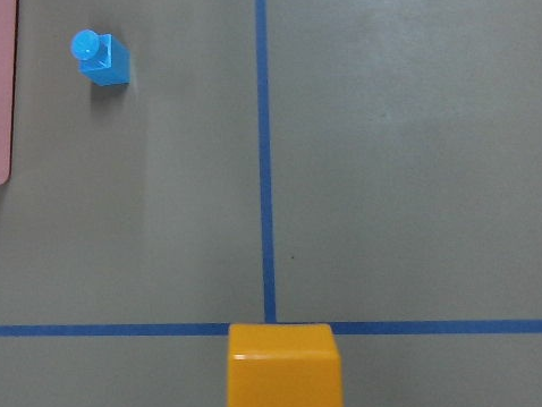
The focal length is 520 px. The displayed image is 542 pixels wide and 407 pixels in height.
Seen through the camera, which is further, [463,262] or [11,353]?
[11,353]

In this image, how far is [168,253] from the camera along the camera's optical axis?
1.490 feet

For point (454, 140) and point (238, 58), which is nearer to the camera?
point (454, 140)

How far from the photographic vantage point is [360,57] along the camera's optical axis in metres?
0.449

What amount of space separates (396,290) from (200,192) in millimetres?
183

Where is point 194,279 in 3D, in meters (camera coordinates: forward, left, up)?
(0.447, 0.066, -0.065)

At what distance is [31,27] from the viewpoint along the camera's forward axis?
0.513m

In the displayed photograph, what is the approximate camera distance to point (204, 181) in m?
0.457

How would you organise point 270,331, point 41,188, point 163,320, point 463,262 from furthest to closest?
1. point 41,188
2. point 163,320
3. point 463,262
4. point 270,331

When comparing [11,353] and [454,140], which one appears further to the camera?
[11,353]

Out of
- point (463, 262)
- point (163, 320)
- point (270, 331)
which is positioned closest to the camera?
point (270, 331)

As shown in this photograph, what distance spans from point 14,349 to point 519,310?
1.403 ft

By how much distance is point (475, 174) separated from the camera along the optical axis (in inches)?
16.49

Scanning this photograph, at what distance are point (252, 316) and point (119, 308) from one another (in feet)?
0.392

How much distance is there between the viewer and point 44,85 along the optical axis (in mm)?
501

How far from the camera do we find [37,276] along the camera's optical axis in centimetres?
47.3

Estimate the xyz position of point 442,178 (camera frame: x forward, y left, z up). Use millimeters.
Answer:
(423, -135, 20)

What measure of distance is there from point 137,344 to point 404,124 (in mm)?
291

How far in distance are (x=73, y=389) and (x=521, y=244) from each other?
0.388 metres

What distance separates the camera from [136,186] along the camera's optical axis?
0.468 meters

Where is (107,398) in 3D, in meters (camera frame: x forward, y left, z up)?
(0.445, 0.141, -0.168)

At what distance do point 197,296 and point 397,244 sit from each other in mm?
170

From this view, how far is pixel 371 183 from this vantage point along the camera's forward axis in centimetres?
43.2
